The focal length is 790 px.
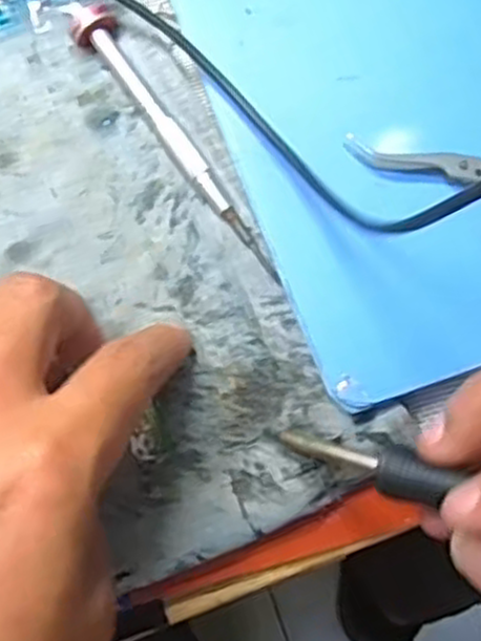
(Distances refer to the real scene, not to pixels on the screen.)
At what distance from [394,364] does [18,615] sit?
0.142 m

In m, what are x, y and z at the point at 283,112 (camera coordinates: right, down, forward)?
(0.016, -0.078, 0.291)

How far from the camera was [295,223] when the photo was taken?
11.03 inches

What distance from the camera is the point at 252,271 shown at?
0.912 feet

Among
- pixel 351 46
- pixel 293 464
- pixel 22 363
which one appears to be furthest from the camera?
pixel 351 46

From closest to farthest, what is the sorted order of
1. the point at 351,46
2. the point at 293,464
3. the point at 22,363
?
the point at 22,363 → the point at 293,464 → the point at 351,46

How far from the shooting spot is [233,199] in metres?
0.284

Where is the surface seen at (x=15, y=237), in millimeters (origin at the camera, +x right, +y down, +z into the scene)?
(-82, -30, 280)

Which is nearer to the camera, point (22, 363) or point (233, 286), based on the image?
point (22, 363)

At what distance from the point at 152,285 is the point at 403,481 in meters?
0.104

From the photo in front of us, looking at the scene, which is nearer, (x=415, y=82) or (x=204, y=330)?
(x=204, y=330)

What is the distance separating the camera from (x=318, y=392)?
10.60 inches

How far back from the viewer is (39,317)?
0.727 feet

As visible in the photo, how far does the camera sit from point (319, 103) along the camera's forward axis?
29.1cm

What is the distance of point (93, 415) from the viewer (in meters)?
0.206

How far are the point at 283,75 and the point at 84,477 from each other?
17.1 centimetres

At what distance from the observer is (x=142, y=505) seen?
0.264 meters

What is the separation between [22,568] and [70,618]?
2.3 cm

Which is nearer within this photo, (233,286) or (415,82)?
(233,286)

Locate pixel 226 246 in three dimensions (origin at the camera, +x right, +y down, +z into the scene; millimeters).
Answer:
(-5, -27, 280)

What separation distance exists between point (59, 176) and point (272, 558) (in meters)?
0.152

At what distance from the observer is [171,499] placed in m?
0.264

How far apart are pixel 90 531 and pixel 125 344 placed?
0.055m
